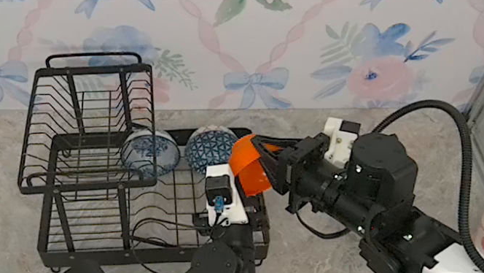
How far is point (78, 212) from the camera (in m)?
1.063
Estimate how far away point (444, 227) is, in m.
0.593
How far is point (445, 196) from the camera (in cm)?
108.6
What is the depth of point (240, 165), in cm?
74.4
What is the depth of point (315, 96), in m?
1.234
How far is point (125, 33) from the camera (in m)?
1.104
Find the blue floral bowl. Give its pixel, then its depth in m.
(149, 153), 1.114 m
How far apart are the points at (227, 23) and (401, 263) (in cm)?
65.5
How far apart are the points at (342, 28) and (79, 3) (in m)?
0.525
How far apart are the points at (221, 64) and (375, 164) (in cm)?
64.6
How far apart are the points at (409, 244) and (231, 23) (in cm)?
64.1
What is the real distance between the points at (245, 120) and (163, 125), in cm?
18.4
